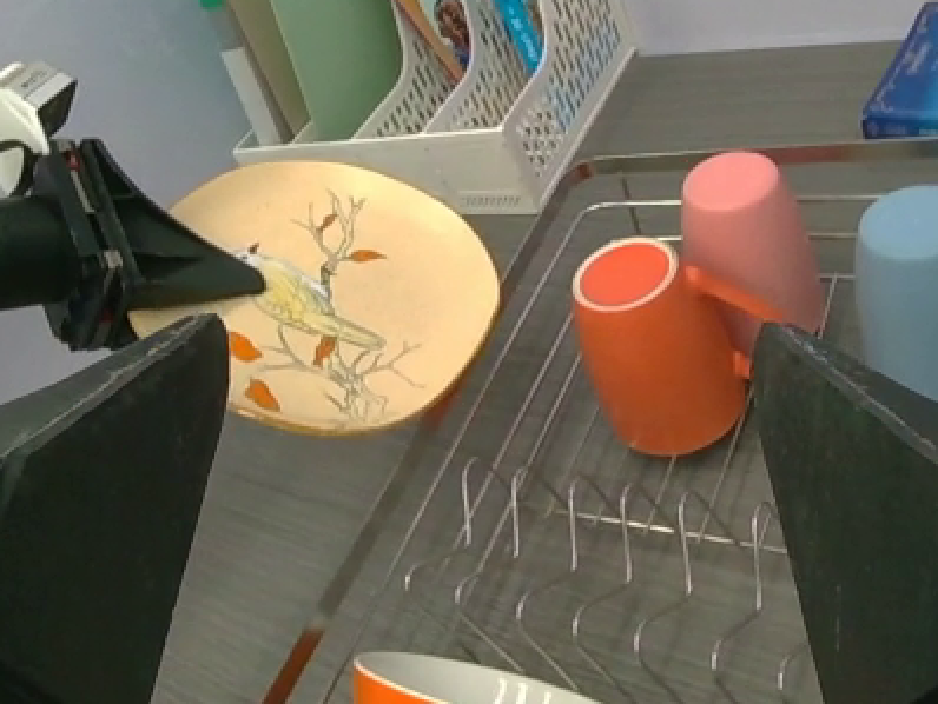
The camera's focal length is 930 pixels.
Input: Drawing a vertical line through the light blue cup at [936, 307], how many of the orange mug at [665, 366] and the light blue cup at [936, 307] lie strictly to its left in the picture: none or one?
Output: One
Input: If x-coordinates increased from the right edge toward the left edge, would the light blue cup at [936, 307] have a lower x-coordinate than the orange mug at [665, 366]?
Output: Yes
